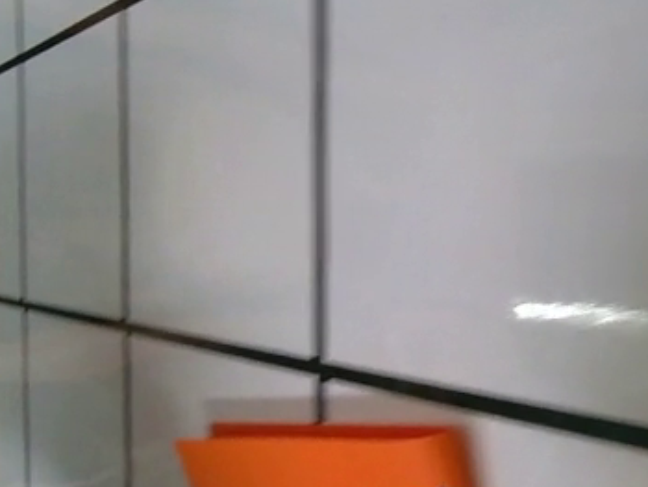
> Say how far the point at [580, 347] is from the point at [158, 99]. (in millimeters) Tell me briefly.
They're about 151 millimetres apart.
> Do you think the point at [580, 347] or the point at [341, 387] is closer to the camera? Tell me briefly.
The point at [580, 347], I think.
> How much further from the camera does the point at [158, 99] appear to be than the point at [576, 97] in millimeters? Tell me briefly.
The point at [158, 99] is 110 millimetres farther back.
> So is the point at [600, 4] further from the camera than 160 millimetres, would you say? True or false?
False
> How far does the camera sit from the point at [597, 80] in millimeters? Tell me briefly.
105 millimetres or so.
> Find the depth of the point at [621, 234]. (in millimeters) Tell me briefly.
The depth is 102 millimetres.
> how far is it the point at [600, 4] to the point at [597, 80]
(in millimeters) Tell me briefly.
Straight line: 11 millimetres.
